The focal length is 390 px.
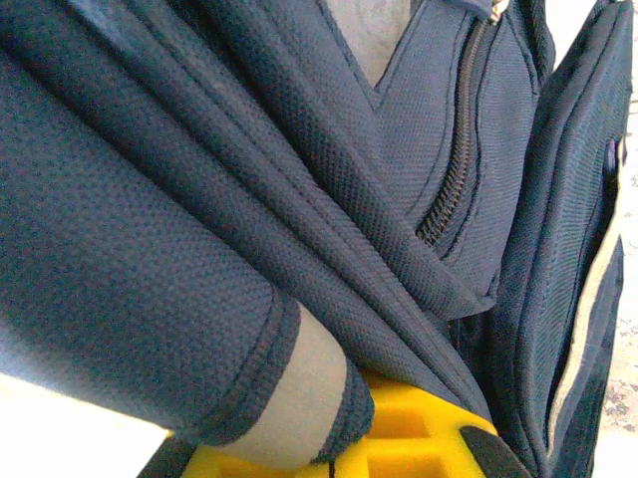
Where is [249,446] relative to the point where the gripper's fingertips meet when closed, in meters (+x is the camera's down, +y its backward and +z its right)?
(-0.008, 0.042, -0.011)

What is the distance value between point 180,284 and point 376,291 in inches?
1.55

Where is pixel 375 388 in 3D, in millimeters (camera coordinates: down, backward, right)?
(29, -75, 10)

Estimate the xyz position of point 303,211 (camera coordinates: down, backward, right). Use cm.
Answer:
(-0.5, -6.8, -0.4)

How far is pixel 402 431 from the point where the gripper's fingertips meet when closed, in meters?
0.026

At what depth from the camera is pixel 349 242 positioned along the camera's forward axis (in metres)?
0.073

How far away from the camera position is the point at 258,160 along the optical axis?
0.063 meters

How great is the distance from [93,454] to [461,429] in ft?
0.425

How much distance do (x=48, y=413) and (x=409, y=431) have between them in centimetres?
11.6

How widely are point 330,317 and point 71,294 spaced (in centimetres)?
4.1

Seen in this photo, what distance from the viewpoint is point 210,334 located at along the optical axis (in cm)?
4.9

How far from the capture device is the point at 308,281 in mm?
68

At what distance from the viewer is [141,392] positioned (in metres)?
0.047

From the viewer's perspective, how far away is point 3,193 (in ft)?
0.130

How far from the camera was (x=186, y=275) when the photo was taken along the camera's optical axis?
0.049 metres

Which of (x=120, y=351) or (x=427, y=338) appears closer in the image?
(x=120, y=351)

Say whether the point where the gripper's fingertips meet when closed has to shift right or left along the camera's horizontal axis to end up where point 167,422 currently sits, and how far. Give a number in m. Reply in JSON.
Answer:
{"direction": "left", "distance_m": 0.021}

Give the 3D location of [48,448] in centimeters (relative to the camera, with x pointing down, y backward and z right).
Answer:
(6.6, -12.2, -8.7)

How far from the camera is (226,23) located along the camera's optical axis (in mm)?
63

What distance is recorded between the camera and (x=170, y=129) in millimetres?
57

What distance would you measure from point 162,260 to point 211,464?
30 mm

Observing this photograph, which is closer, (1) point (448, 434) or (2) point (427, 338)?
(1) point (448, 434)

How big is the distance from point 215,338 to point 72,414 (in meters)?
0.112
